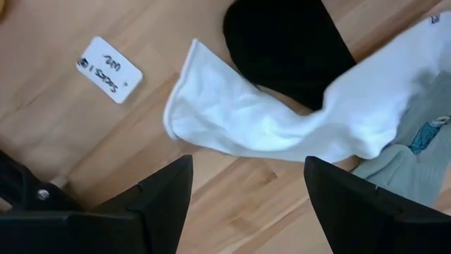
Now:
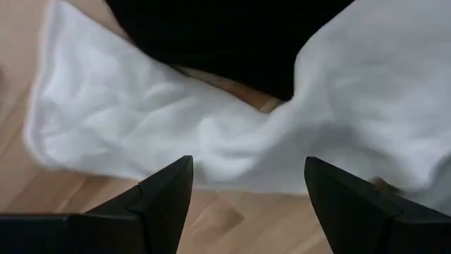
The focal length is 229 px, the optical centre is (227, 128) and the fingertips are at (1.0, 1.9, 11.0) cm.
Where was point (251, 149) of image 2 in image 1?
[293, 135]
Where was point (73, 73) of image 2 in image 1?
[198, 83]
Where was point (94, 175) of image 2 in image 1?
[194, 144]
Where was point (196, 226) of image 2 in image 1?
[248, 181]
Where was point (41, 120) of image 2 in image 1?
[173, 109]
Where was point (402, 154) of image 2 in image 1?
[368, 141]
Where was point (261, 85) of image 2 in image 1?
[302, 101]
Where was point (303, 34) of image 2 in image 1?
[331, 74]
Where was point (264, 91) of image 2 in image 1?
[304, 104]
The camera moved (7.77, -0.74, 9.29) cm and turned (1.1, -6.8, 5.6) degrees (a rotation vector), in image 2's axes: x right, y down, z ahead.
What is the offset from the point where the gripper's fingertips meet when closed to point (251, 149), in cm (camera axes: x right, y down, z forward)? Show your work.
In image 1: (293, 135)
Lens distortion: small
With the camera's turn undone = (293, 135) rotated by (-1.1, 6.8, -5.6) degrees = (324, 132)
Parallax in x = 324 − 251 = 73 px
Pixels from centre = 324 − 227 = 97 px
Depth = (focal length × move right − pixels from centre × move ahead) ÷ parallax = (229 × 7.77 − 97 × 9.29) ÷ 73 = (1779.33 − 901.13) ÷ 73 = 878.2 ÷ 73 = 12.0 cm
Right of the camera = (x − centre x) × depth ÷ focal length = (251 − 227) × 12.0 ÷ 229 = 1.3 cm
Down from the camera = (y − centre y) × depth ÷ focal length = (149 − 128) × 12.0 ÷ 229 = 1.1 cm
From the fingertips = (right, down, depth) − fingertips = (1.3, 1.1, 12.0) − (1.0, 1.9, 11.0) = (0.3, -0.8, 1.0) cm
Between the fingers? maybe
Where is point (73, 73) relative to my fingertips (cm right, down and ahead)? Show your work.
In image 1: (198, 83)
Lens distortion: small
With the camera's turn undone = (198, 83) rotated by (-1.1, 6.8, -5.6) degrees = (221, 90)
Parallax in x = 221 − 73 = 148 px
Pixels from centre = 221 − 227 = -6 px
Depth = (focal length × move right − pixels from centre × move ahead) ÷ parallax = (229 × 7.77 − (-6) × 9.29) ÷ 148 = (1779.33 − (-55.74)) ÷ 148 = 1835.07 ÷ 148 = 12.4 cm
Right of the camera = (x − centre x) × depth ÷ focal length = (73 − 227) × 12.4 ÷ 229 = -8.3 cm
Down from the camera = (y − centre y) × depth ÷ focal length = (73 − 128) × 12.4 ÷ 229 = -3.0 cm
From the fingertips = (right, down, depth) − fingertips = (-8.3, -3.0, 12.4) − (1.0, 1.9, 11.0) = (-9.3, -4.9, 1.4) cm
Between the fingers? no
